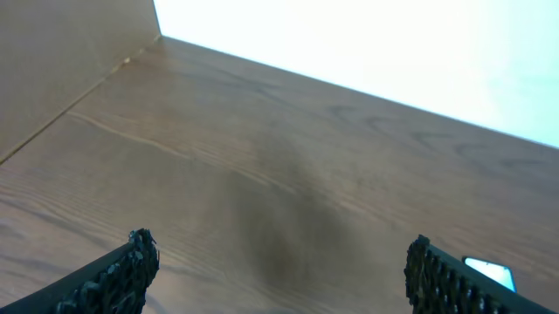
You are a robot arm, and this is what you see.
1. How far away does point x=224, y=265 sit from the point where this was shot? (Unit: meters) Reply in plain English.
The camera is separated from point x=224, y=265 by 0.430 m.
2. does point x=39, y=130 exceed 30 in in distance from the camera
no
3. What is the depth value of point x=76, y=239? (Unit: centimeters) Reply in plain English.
Measured from the camera, point x=76, y=239 is 43.4 cm away.
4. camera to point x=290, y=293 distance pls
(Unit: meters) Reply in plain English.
Point x=290, y=293 appears at a camera distance of 0.414 m.
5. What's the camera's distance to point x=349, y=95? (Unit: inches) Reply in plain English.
In this image, the depth of point x=349, y=95 is roughly 27.4 in.
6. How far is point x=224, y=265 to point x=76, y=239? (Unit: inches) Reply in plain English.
distance from point x=224, y=265 to point x=76, y=239 is roughly 9.2 in
